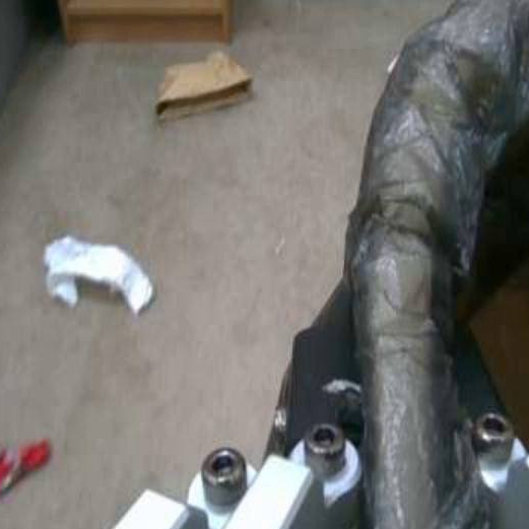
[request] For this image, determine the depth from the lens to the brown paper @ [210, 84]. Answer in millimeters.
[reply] 1001 mm.
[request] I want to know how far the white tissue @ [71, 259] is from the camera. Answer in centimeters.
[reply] 69.5 cm.
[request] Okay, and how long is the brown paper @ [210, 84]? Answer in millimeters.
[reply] 183 mm.
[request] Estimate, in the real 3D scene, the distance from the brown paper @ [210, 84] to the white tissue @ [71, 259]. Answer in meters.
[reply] 0.445 m.
